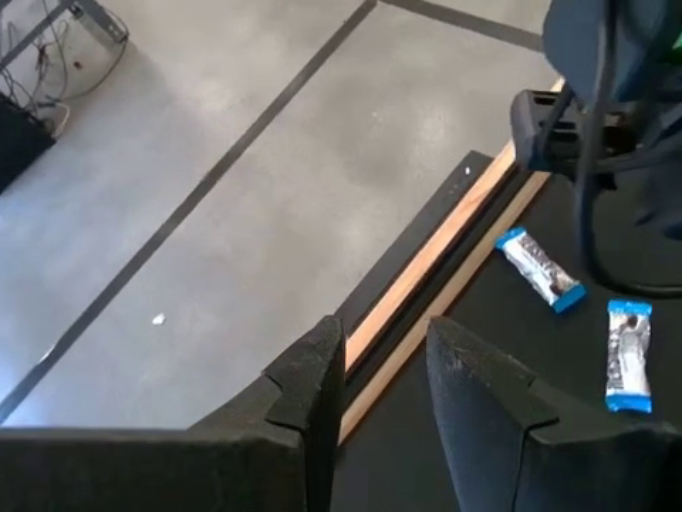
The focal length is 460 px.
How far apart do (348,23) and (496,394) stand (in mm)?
2207

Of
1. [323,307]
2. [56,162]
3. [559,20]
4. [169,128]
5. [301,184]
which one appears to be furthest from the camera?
[56,162]

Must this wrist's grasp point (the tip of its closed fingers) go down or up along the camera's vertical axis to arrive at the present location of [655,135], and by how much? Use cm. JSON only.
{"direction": "up", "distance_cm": 8.2}

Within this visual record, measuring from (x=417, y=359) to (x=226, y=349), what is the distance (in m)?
1.209

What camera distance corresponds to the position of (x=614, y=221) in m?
0.435

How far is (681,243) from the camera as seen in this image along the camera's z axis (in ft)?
1.329

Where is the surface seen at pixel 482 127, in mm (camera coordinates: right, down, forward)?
(479, -435, 1551)

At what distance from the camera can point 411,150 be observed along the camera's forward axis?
63.64 inches

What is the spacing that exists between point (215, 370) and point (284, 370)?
1547 mm

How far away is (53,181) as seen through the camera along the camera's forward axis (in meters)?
2.278

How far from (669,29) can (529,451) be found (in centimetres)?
17.7

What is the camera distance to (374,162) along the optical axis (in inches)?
65.02

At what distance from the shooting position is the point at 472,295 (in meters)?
0.452

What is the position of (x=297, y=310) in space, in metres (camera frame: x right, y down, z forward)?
(-0.142, 0.180, 1.510)

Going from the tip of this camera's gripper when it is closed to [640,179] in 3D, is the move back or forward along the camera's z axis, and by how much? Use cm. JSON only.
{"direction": "forward", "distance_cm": 13.8}

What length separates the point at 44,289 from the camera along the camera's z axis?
1975 mm

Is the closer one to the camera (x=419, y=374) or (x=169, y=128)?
(x=419, y=374)

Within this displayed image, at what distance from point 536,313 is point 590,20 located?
0.970 feet

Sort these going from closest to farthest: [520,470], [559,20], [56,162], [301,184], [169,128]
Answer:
1. [520,470]
2. [559,20]
3. [301,184]
4. [169,128]
5. [56,162]

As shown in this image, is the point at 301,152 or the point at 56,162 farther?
the point at 56,162

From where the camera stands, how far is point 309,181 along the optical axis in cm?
172.2

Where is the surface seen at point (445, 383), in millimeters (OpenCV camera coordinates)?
(21, 25, 90)

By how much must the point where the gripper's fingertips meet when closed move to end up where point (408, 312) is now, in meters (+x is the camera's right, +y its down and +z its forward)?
(0.056, 0.036, 0.350)

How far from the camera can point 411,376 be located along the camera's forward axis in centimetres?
43.9

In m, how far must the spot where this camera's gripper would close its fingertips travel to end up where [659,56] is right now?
0.159

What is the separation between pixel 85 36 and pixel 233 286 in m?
2.116

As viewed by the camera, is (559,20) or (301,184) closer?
(559,20)
